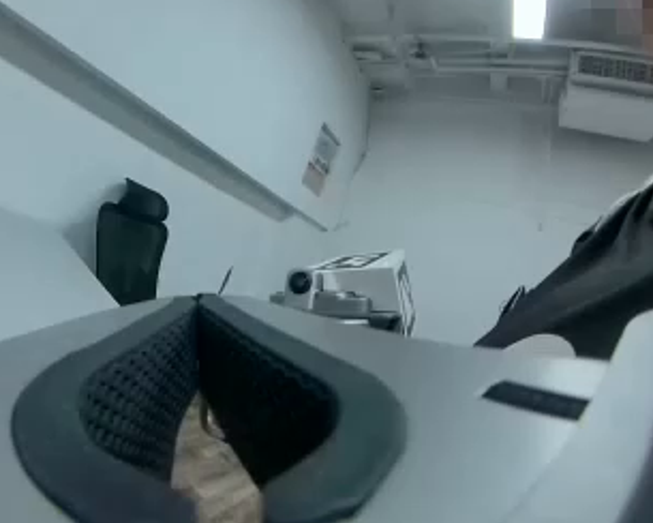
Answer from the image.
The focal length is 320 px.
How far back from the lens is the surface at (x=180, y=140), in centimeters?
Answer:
Approximately 143.1 centimeters.
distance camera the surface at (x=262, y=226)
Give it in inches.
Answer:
Approximately 91.0 inches.
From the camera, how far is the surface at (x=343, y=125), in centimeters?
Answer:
Approximately 263.1 centimeters.
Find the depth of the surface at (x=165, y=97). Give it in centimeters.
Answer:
Approximately 112.5 centimeters.
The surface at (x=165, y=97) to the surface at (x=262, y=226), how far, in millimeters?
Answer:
Approximately 1282 millimeters.
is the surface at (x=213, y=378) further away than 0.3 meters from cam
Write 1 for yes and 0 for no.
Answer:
0
